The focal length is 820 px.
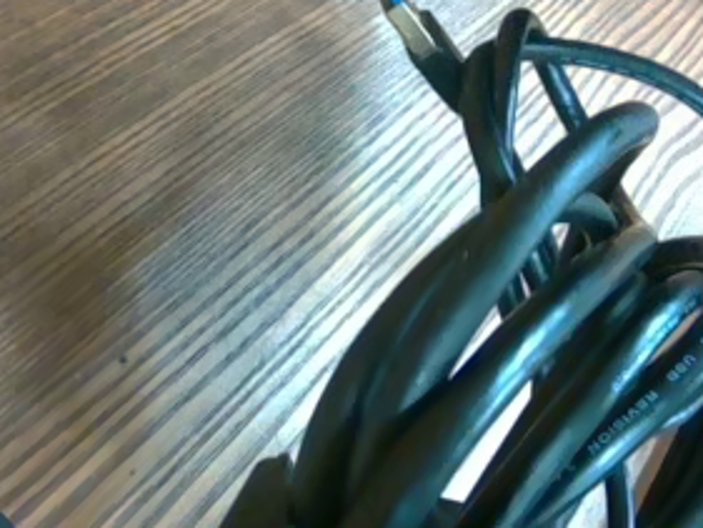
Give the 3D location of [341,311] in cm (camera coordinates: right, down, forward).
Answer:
(-0.3, 1.5, 25.5)

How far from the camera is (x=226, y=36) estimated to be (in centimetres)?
22.7

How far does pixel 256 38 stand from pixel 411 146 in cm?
7.0

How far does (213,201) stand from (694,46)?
0.321 m

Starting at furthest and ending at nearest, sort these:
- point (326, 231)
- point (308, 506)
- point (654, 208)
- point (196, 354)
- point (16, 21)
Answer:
point (654, 208), point (326, 231), point (196, 354), point (16, 21), point (308, 506)

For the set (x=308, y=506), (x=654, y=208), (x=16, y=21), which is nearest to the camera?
(x=308, y=506)

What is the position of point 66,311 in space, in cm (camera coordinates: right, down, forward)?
(-6.9, 1.1, 19.5)

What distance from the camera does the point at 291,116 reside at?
9.56 inches

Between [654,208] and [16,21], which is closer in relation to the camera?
[16,21]

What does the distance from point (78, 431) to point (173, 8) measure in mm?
112

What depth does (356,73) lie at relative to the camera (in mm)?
261

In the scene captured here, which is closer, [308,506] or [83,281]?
[308,506]

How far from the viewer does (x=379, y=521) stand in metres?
0.078

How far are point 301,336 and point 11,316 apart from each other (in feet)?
0.284

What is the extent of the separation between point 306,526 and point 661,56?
38.6 cm

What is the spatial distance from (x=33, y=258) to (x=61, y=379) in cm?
2.9

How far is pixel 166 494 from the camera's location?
0.697 ft

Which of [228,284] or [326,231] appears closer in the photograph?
[228,284]

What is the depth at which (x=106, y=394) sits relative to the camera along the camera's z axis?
20.2 cm

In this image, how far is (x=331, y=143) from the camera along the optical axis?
253mm

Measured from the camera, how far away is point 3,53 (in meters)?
0.184

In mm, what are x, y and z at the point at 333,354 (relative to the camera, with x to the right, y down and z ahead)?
(-6, 27, 253)

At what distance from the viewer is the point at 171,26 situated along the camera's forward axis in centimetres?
21.5
